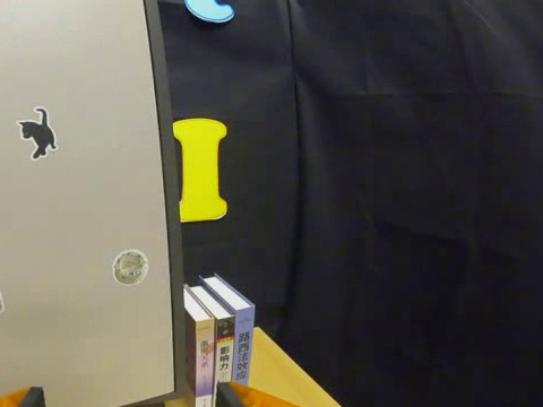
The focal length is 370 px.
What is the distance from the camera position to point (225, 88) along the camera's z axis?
39.46 inches

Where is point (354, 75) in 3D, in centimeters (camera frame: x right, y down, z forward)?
(27.7, -41.3, 99.2)

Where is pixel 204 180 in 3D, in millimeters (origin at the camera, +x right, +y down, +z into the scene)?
(-187, -73, 998)

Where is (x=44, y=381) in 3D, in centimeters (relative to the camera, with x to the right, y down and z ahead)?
(-27.1, 26.8, 34.5)

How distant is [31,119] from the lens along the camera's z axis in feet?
1.00

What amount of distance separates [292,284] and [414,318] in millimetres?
496

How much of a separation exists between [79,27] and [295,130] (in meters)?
0.91

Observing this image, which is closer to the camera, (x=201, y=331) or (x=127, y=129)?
(x=127, y=129)

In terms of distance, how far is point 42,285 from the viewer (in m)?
0.33

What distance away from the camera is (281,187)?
1.18 meters

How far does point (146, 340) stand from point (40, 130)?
0.33 m

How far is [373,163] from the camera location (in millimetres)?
998

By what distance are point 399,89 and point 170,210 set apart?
0.76m

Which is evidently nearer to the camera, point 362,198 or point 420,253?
point 420,253

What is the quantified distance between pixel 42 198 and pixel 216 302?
14.59 inches

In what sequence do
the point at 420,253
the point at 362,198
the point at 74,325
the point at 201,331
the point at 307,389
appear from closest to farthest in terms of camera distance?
the point at 74,325 → the point at 201,331 → the point at 307,389 → the point at 420,253 → the point at 362,198

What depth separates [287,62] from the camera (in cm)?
113.8

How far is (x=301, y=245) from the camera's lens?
1234 mm

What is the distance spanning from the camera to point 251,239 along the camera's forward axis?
1130 millimetres

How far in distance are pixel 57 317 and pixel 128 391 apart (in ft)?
0.58

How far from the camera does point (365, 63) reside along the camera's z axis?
95.3 cm

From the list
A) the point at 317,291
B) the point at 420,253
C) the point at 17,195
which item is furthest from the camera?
the point at 317,291

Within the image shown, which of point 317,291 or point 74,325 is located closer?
point 74,325
